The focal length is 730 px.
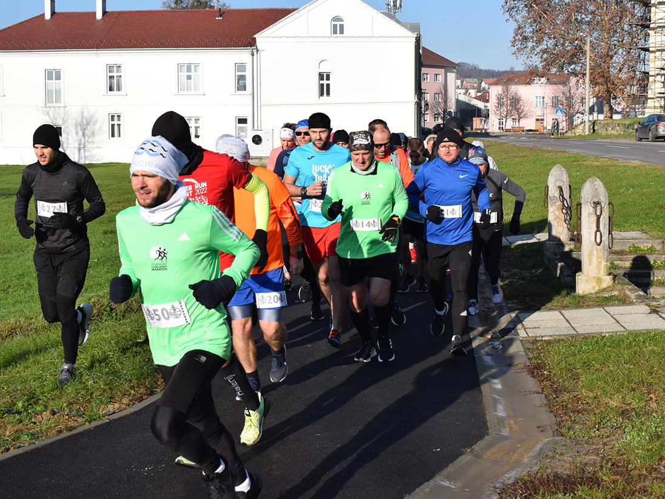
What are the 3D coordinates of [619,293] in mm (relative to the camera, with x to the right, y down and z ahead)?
(3606, 550, 9223)

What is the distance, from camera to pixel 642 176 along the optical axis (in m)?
20.3

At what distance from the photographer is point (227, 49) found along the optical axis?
50.6 metres

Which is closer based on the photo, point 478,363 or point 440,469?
point 440,469

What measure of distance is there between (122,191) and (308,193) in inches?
961

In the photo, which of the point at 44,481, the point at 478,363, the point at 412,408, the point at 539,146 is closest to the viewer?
the point at 44,481

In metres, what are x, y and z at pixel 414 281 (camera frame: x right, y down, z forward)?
(1.22, 0.48, 11.02)

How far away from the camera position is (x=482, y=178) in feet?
25.8

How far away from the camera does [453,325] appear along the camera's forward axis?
279 inches

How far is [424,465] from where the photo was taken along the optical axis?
4641mm

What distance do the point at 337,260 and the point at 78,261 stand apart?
8.11ft

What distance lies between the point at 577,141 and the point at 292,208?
137 ft

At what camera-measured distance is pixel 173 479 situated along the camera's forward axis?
4.51m

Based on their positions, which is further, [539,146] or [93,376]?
[539,146]

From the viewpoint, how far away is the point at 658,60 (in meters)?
72.9

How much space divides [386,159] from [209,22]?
49160 millimetres

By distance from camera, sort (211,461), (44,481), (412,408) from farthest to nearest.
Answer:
(412,408)
(44,481)
(211,461)

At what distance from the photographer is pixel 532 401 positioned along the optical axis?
5697mm

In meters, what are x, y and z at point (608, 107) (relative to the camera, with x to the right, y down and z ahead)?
(25.55, -13.11, 67.91)

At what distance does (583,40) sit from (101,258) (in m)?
56.4

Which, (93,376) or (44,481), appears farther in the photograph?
(93,376)

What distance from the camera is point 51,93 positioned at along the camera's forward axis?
52.6 m

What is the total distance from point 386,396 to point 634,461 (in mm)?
2210
